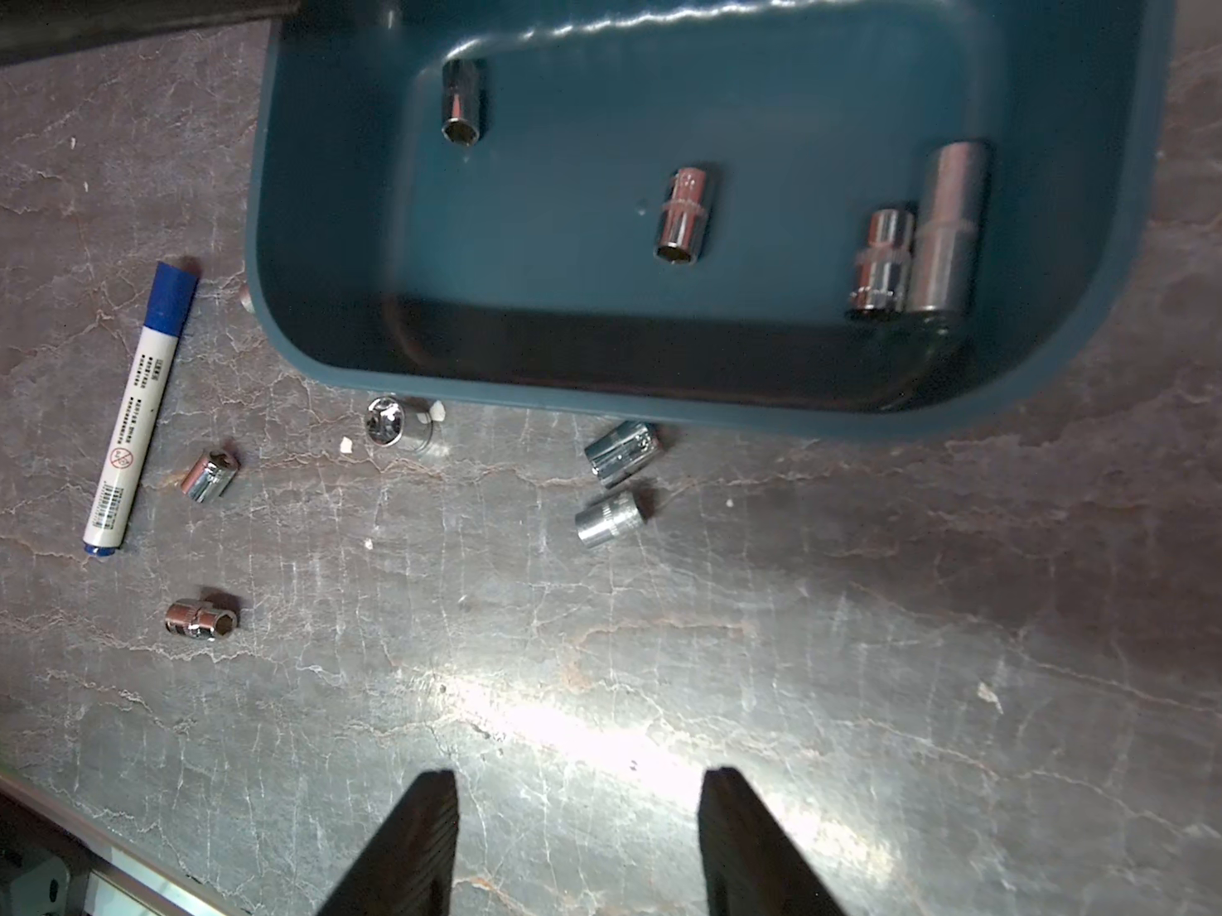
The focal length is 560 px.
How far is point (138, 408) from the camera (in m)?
0.282
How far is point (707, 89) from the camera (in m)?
0.207
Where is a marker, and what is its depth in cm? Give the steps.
Location: (174, 284)
Edge pixels: (99, 557), (178, 268)
Span in the image = sqrt((178 - 99)^2 + (557 - 268)^2) = 300 px
Real span ≈ 14.4 cm
Depth = focal length * real span / span in the image = 560 * 14.4 / 300 = 26.9 cm
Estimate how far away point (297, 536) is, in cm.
26.3
